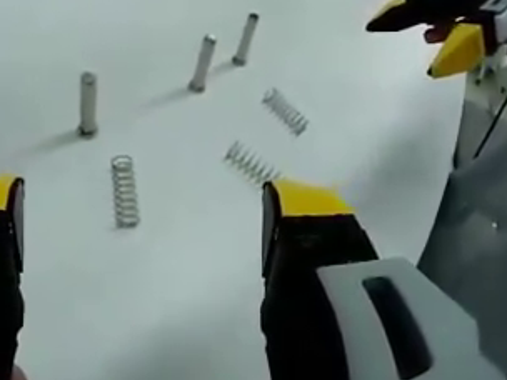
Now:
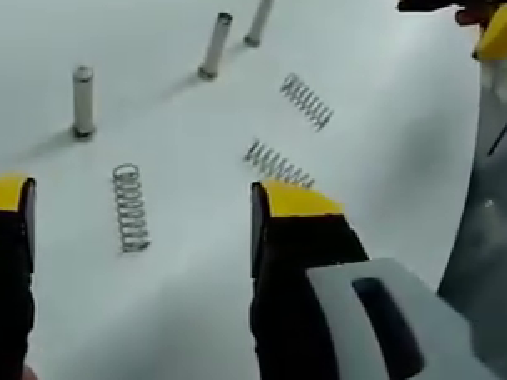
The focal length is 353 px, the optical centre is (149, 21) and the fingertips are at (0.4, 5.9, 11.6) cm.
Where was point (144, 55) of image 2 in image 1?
[140, 70]
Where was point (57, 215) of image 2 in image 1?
[57, 207]
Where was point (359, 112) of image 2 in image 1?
[340, 123]
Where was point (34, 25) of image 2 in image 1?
[43, 41]
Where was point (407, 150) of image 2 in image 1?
[388, 158]
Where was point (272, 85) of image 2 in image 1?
[254, 99]
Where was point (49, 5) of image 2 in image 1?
[57, 25]
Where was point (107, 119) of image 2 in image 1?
[108, 120]
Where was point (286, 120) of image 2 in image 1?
[266, 128]
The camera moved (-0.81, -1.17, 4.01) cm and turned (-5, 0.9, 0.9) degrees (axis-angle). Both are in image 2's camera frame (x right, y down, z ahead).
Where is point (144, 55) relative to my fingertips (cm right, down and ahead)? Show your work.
Same point in image 1: (140, 70)
Lens distortion: small
Without the rotation = (140, 70) rotated by (5, -0.9, -0.9) degrees = (135, 39)
Parallax in y = 39 − 55 = -16 px
Pixels from centre = 39 − 21 = 18 px
Depth = (focal length × move down − pixels from centre × move ahead) ÷ parallax = (353 × (-1.17) − 18 × 4.01) ÷ (-16) = (-413.01 − 72.18) ÷ (-16) = -485.19 ÷ (-16) = 30.3 cm
Right of the camera = (x − centre x) × depth ÷ focal length = (144 − 149) × 30.3 ÷ 353 = -0.4 cm
Down from the camera = (y − centre y) × depth ÷ focal length = (55 − 21) × 30.3 ÷ 353 = 2.9 cm
Offset = (right, down, depth) − fingertips = (-0.4, 2.9, 30.3) − (0.4, 5.9, 11.6) = (-0.8, -3.0, 18.7) cm
Between the fingers? no
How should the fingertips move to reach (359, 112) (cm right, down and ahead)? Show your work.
Same point in image 1: (340, 123)
Lens distortion: too large to triangulate
Depth by eye ≈ 26.8 cm
Right of the camera ≈ 18.8 cm
Down from the camera ≈ 8.1 cm
Offset = (right, down, depth) − fingertips = (18.8, 8.1, 26.8) − (0.4, 5.9, 11.6) = (18.4, 2.2, 15.2) cm
Between the fingers? no
